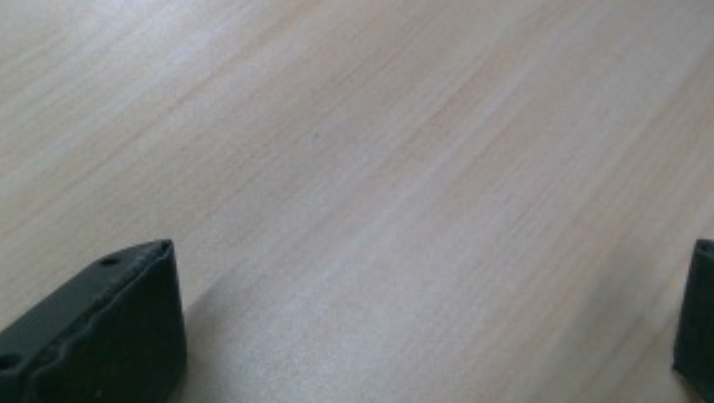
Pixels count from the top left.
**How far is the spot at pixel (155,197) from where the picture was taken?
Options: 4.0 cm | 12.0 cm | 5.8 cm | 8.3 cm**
12.0 cm

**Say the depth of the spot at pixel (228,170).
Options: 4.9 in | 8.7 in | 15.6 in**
4.9 in

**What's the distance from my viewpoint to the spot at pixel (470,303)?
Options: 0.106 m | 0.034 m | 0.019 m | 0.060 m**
0.106 m

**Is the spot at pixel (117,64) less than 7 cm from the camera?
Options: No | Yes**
No

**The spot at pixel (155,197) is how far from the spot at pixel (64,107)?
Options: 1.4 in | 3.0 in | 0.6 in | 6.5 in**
1.4 in

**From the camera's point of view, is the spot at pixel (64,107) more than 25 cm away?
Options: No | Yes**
No

